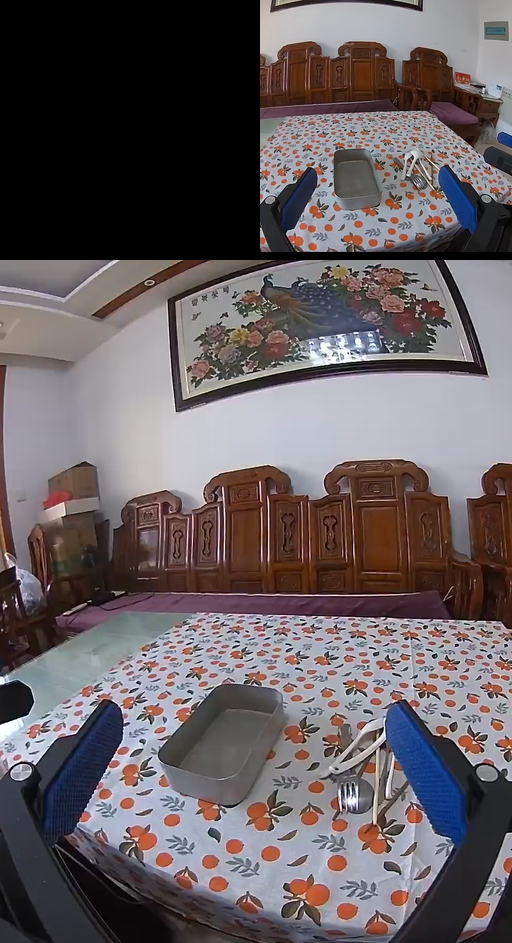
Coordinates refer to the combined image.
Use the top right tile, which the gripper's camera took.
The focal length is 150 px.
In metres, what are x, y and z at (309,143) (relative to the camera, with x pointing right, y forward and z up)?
(-0.332, 0.593, -0.078)

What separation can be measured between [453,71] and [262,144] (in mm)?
2155

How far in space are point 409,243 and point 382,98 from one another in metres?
1.478

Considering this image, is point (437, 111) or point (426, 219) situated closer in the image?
point (426, 219)

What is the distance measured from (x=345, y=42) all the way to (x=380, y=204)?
158.0 cm

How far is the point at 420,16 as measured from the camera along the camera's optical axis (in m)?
1.441

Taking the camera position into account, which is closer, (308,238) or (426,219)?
(308,238)

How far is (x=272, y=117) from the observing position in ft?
3.492

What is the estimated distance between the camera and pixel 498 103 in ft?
5.087

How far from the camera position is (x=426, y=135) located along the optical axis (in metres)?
0.746

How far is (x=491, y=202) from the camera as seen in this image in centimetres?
6.2

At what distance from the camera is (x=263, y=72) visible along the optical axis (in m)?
1.195

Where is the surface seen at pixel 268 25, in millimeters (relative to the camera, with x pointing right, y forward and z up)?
(-1342, 1027, 1175)

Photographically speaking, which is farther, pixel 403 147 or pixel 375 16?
pixel 375 16

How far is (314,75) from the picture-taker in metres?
1.381

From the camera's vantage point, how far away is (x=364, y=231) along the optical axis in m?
0.289

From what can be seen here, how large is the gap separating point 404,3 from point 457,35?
85.9cm
